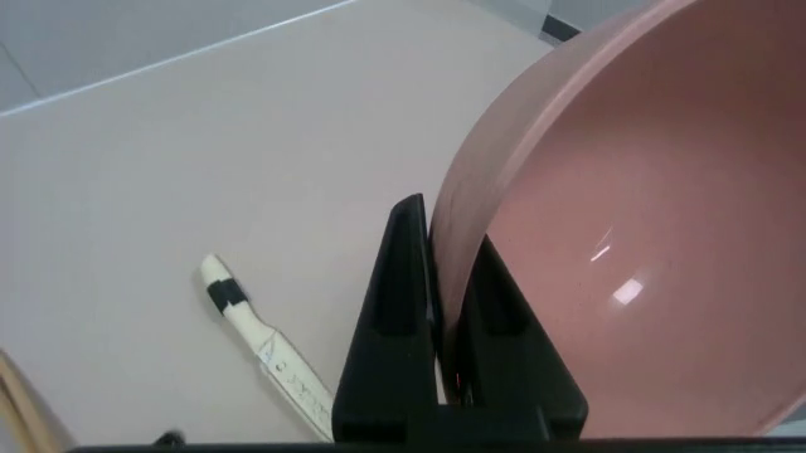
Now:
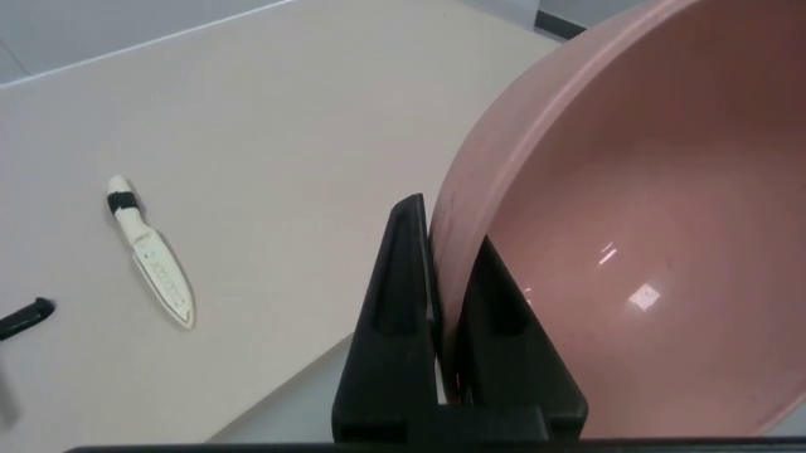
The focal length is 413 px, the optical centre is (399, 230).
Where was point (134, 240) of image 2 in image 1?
[257, 348]
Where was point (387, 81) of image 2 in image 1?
[457, 117]
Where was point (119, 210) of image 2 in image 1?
[228, 307]
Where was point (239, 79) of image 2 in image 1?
[297, 110]
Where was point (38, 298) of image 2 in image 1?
[169, 436]
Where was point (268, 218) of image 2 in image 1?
hidden
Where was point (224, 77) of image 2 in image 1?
[279, 106]
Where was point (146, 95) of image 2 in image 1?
[195, 130]
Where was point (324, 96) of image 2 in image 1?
[398, 136]
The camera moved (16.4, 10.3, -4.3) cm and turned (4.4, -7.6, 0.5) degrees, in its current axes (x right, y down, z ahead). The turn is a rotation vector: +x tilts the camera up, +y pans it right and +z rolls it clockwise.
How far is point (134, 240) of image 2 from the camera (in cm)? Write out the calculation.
Same point in image 1: (257, 348)
Lens distortion: small
With the camera's turn undone = (257, 348) rotated by (-4.4, 7.6, -0.5) degrees = (314, 379)
Parallax in x = 314 − 134 = 180 px
Pixels from centre = 314 − 399 = -85 px
Depth = (focal length × move right − pixels from centre × move ahead) / parallax = (413 × 16.4 − (-85) × (-4.3)) / 180 = (6773.2 − 365.5) / 180 = 6407.7 / 180 = 35.6 cm
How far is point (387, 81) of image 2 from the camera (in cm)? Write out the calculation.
Same point in image 1: (457, 117)
Lens distortion: small
With the camera's turn undone = (457, 117) rotated by (-4.4, 7.6, -0.5) degrees = (512, 147)
Parallax in x = 512 − 387 = 125 px
Pixels from centre = 512 − 399 = 113 px
Depth = (focal length × move right − pixels from centre × move ahead) / parallax = (413 × 16.4 − 113 × (-4.3)) / 125 = (6773.2 − (-485.9)) / 125 = 7259.1 / 125 = 58.1 cm
